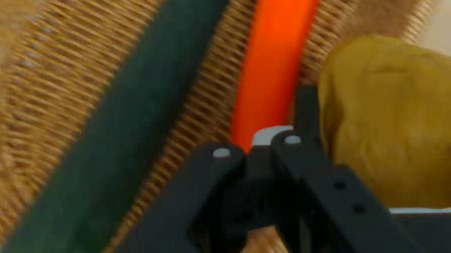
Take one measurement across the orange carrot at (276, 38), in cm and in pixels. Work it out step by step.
Physical size ≈ 2.9 cm
Edge pixels: (251, 31), (303, 47)
Size in pixels = sqrt((303 - 251)^2 + (47 - 31)^2) = 54 px
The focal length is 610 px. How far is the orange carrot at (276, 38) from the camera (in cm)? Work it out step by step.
Depth = focal length * physical size / size in pixels = 610 * 2.9 / 54 = 32.8 cm
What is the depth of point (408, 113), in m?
0.163
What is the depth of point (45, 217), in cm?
25.4
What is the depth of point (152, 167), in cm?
28.9
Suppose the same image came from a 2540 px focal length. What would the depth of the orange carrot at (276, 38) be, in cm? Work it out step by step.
Depth = focal length * physical size / size in pixels = 2540 * 2.9 / 54 = 136.4 cm
